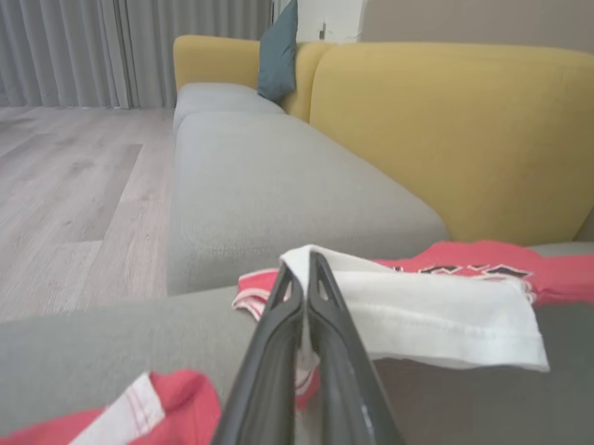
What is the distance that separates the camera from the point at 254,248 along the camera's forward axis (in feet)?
1.652

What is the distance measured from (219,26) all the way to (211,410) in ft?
11.772

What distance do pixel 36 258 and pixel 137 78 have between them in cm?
269.8

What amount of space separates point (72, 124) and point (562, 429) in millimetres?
3048

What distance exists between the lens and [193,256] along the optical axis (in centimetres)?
49.4

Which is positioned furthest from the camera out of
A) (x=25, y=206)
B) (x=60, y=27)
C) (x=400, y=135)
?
(x=60, y=27)

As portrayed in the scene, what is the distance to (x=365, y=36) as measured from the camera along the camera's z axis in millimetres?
1581

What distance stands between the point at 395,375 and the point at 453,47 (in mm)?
794

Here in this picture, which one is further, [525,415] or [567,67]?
[567,67]

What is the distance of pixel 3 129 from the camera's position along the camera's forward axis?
2.127 meters

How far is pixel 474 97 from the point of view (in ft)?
2.030

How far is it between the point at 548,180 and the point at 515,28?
1.865ft

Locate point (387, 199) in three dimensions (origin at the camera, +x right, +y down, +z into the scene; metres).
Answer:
(0.199, -0.049, 0.660)

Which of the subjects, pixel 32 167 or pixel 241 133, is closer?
pixel 241 133

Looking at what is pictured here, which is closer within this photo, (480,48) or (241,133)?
(480,48)

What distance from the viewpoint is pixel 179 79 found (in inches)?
96.74

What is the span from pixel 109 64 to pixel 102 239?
2.634 meters

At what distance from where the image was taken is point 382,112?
3.040 ft

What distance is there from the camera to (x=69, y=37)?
2706 mm

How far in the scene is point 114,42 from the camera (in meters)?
2.809

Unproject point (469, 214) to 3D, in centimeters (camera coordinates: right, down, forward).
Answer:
(37.3, -1.7, 64.1)

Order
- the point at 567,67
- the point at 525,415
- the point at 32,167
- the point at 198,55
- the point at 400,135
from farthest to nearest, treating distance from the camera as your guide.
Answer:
1. the point at 198,55
2. the point at 32,167
3. the point at 400,135
4. the point at 567,67
5. the point at 525,415

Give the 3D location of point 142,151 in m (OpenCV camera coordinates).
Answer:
(-0.958, -0.438, 1.903)
